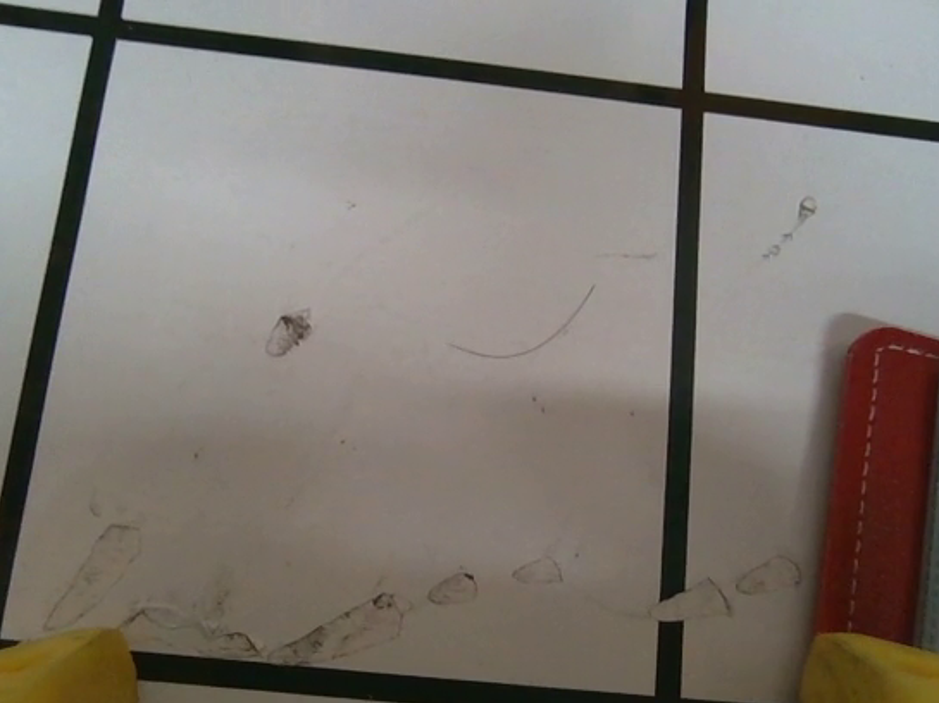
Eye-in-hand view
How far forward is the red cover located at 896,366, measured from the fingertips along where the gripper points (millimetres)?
The red cover located at 896,366 is 28 millimetres ahead.
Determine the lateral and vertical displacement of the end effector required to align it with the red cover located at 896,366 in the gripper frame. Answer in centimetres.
Move the gripper 6.6 centimetres right and 3.3 centimetres up.
